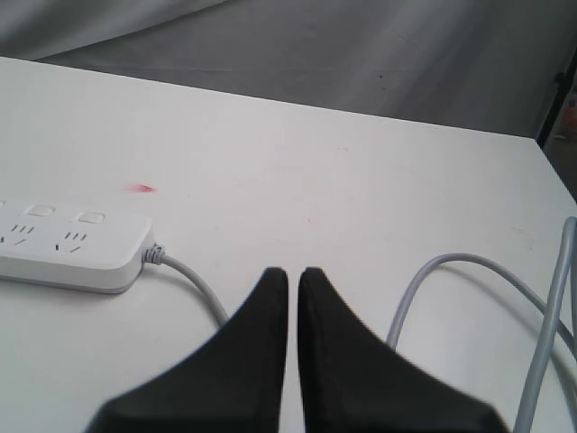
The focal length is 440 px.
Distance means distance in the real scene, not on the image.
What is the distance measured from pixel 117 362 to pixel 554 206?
0.490 metres

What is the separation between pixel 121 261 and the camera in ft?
1.100

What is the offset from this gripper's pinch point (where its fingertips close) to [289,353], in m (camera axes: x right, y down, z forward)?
(0.000, 0.077, 0.198)

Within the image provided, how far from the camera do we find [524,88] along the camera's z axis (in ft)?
3.859

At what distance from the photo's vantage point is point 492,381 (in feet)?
1.043

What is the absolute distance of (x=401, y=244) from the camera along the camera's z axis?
435 millimetres

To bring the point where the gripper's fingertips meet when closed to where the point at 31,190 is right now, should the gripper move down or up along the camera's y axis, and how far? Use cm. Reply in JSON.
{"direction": "up", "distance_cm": 4.1}

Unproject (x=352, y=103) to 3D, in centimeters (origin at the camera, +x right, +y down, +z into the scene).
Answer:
(18.1, -26.8, 125.3)

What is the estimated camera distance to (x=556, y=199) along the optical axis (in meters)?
0.536

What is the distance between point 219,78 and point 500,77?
29.50 inches

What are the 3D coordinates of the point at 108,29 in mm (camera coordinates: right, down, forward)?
(-478, -451, 1197)

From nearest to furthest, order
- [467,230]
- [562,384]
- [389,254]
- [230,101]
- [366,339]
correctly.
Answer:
[366,339], [562,384], [389,254], [467,230], [230,101]

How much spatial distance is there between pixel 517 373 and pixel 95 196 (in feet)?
1.318

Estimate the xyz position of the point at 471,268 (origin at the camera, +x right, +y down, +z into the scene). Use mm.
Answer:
(171, 65, 416)

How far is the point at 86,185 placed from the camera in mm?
462

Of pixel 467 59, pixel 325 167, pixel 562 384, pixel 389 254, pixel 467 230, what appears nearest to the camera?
pixel 562 384

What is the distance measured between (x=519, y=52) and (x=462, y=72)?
0.140 metres

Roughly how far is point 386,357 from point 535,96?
4.308 feet

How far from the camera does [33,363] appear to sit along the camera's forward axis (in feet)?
0.954

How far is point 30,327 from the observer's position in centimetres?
31.3

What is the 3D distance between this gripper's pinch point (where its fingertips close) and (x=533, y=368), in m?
0.228

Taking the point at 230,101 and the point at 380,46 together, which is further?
the point at 380,46

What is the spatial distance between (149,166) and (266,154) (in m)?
0.141

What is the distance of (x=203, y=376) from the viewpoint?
6.5cm

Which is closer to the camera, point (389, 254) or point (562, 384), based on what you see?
point (562, 384)

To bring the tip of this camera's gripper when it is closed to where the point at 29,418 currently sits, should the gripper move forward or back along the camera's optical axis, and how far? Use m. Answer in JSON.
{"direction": "forward", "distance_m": 0.142}

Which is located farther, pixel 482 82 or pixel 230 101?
pixel 482 82
